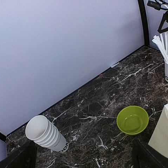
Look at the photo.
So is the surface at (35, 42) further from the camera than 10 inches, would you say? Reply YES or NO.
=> YES
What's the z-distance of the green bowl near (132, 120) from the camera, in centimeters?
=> 41.0 centimeters
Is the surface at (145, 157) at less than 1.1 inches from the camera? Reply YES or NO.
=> NO
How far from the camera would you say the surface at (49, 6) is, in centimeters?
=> 42.7 centimeters
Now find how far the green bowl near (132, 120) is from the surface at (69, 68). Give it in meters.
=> 0.392 meters
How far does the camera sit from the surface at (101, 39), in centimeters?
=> 61.8 centimeters
